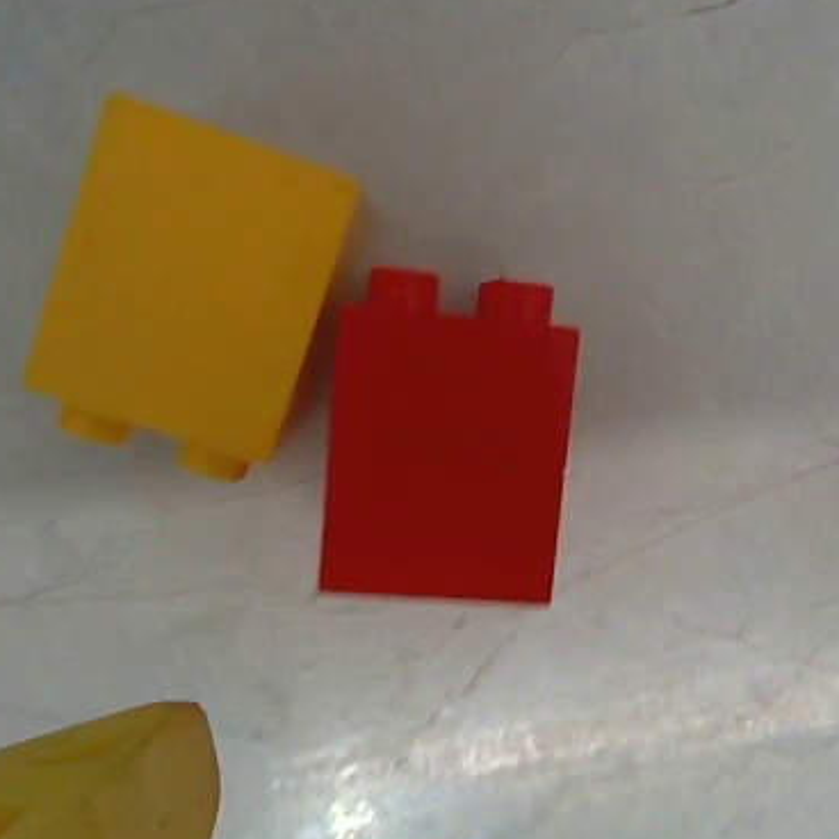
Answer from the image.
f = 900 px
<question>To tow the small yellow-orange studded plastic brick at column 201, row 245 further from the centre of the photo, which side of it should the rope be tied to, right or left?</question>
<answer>left</answer>
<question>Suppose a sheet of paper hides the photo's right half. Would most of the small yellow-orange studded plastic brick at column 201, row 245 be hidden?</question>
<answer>no</answer>
